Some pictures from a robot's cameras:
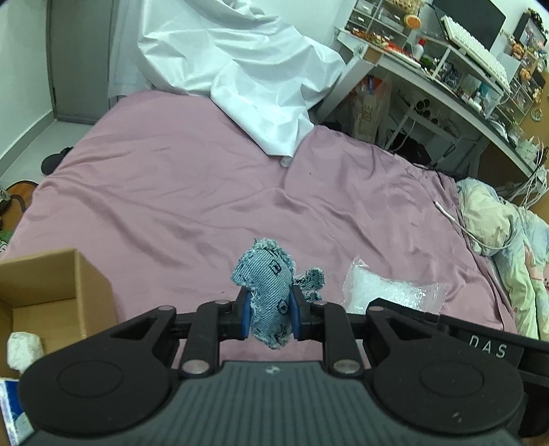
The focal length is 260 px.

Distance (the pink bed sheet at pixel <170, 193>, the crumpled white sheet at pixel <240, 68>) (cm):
42
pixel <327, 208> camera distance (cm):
40
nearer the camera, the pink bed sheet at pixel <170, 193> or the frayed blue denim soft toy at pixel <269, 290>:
frayed blue denim soft toy
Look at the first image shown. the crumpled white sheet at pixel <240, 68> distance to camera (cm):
56
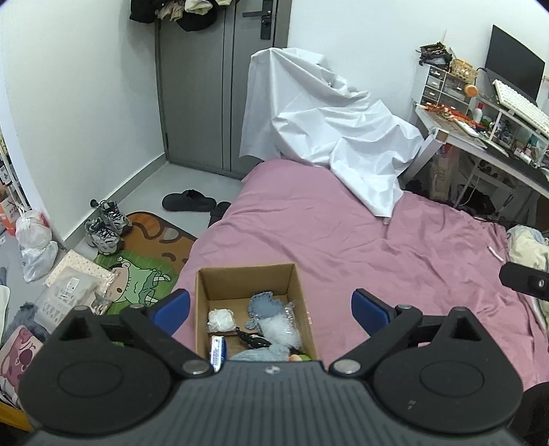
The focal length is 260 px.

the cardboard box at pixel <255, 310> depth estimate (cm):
41
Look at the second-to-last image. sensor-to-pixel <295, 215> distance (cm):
37
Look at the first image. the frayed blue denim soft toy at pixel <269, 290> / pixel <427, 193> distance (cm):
57
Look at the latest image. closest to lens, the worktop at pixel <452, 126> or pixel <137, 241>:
worktop at pixel <452, 126>
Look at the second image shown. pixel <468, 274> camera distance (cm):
51
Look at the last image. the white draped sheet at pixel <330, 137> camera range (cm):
84
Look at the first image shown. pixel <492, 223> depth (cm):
45
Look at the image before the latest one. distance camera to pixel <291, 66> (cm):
58
